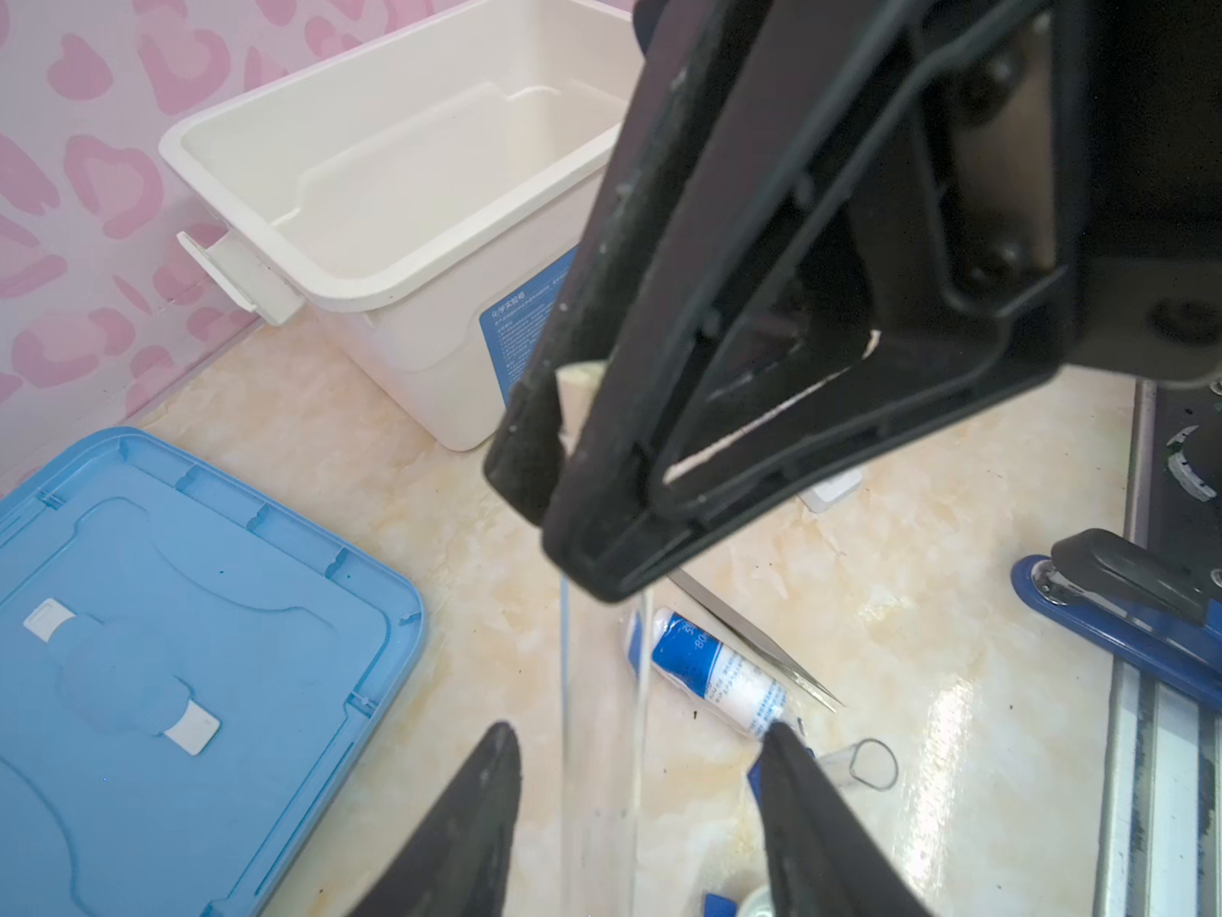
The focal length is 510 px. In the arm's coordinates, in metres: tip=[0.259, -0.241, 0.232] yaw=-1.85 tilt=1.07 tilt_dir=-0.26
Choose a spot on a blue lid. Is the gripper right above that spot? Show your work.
Blue lid: pixel (120, 675)
Spot straight below the gripper: (640, 807)
Gap right in the image ≈ -0.320 m
Gap up in the image ≈ 0.067 m
Image right, in the arm's axes = (cos(yaw), sin(yaw)) = (cos(-1.85), sin(-1.85)) = (-0.276, -0.961)
Image up, in the arm's axes = (-sin(yaw), cos(yaw)) = (0.961, -0.276)
Move = gap right × image right + gap up × image up = -0.320 × (-0.276, -0.961) + 0.067 × (0.961, -0.276) = (0.153, 0.289) m
New position = tip + move = (0.259, -0.241) + (0.153, 0.289) = (0.412, 0.048) m
Distance to move = √(0.153² + 0.289²) = 0.327 m
Lined up (within 0.02 m)? 0.327 ≥ 0.02, so no
